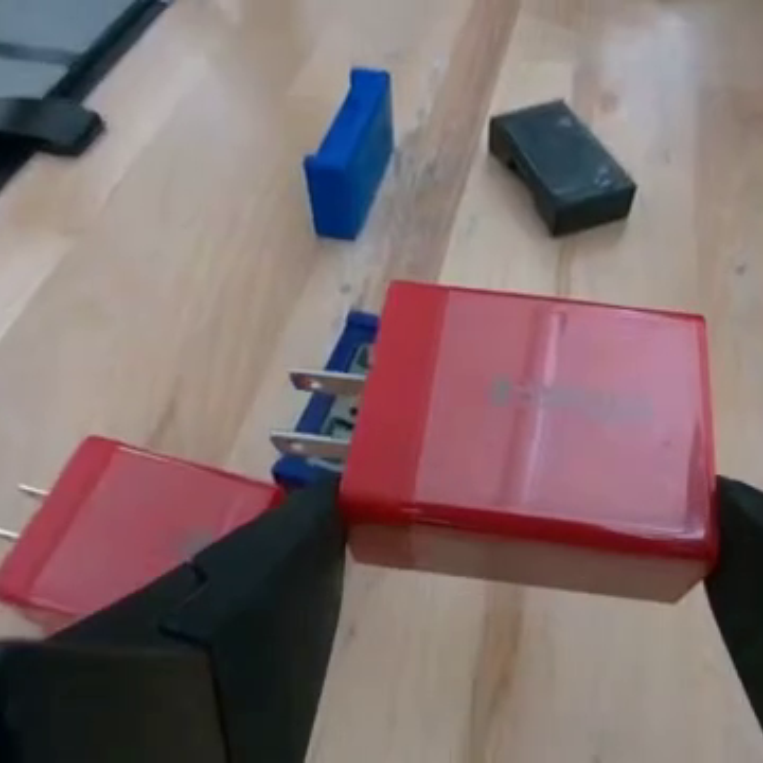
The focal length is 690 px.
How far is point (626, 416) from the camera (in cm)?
10.4
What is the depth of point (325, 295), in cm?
24.5
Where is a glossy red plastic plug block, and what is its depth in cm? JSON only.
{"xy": [526, 477], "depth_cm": 9.8}
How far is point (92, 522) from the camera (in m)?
0.166
